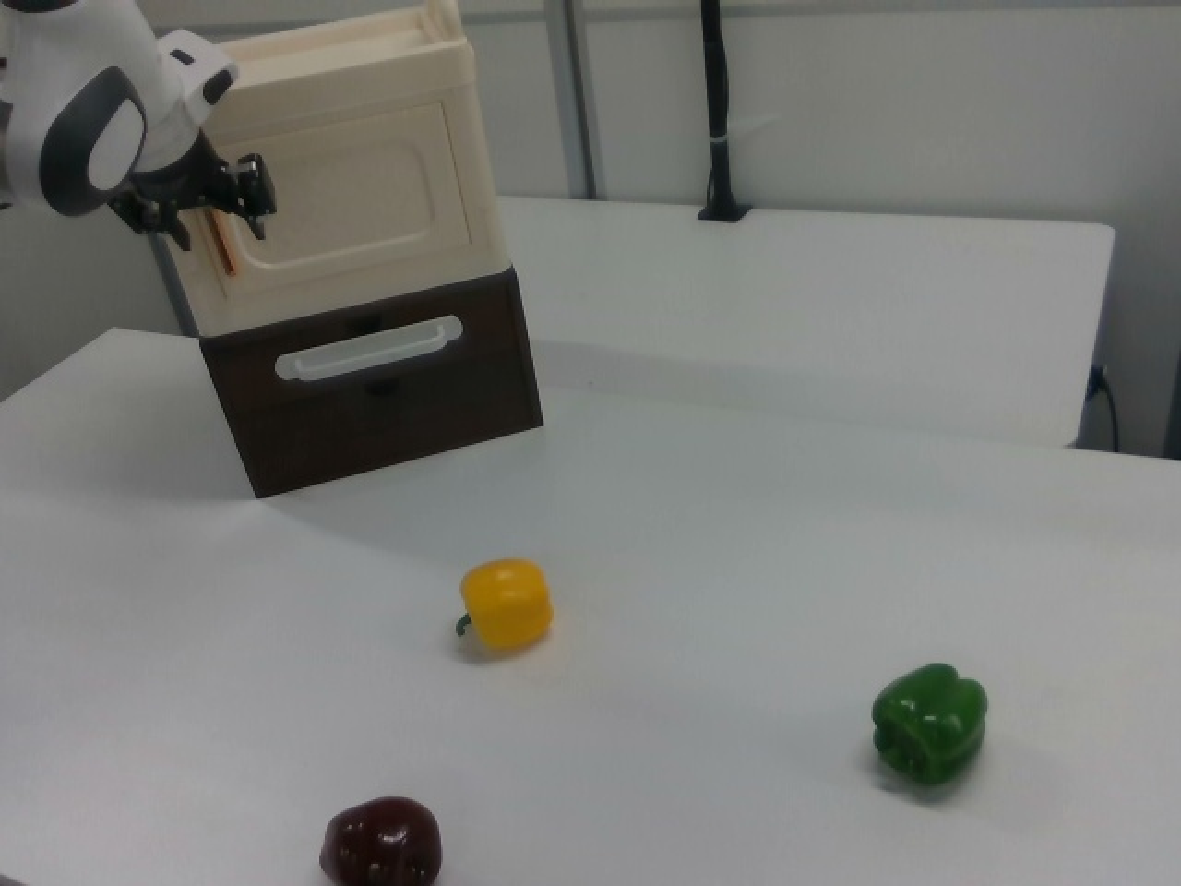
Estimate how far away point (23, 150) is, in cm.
78.2
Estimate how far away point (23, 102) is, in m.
0.782
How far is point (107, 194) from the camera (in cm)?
83.6
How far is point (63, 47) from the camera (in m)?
0.783
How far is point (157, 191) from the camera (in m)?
0.974
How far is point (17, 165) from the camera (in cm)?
78.8
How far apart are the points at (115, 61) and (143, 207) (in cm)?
26.1
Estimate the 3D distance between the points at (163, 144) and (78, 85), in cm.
12.1
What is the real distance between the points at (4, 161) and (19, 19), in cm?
9.7
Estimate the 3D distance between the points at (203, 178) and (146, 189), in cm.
4.9
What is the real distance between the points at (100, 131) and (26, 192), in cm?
6.9
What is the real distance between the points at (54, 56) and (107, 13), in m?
0.050
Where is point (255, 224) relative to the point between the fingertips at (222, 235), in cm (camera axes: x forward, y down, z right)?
-2.6, -0.6, 4.1
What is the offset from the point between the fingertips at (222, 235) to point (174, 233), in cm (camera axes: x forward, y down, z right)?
-3.7, 0.5, -3.4
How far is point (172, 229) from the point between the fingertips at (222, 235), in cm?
5.1
